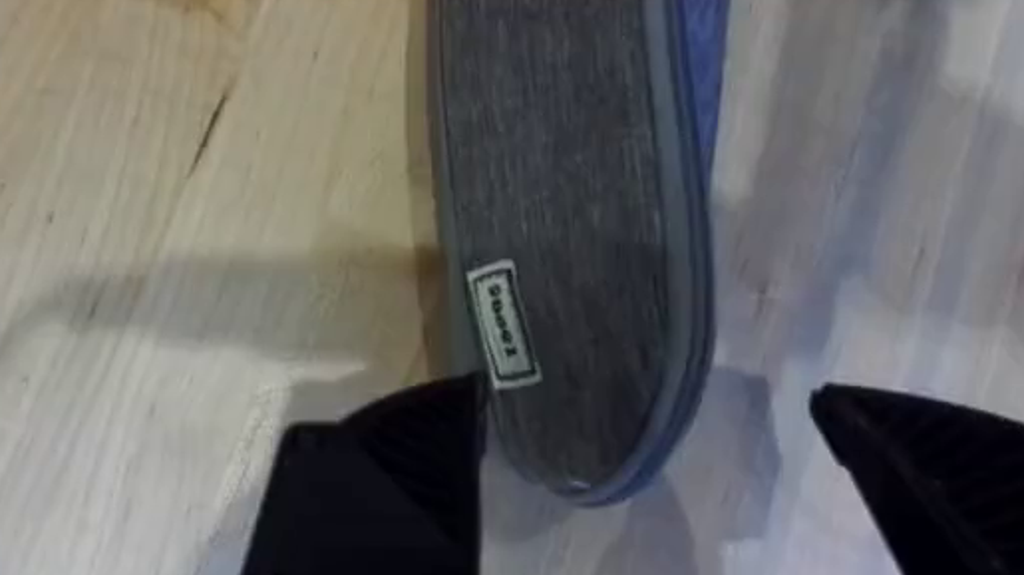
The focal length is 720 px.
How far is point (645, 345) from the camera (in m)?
0.180
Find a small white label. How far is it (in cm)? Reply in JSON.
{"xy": [492, 279], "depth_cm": 21.8}
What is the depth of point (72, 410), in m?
0.229
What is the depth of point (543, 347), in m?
0.215
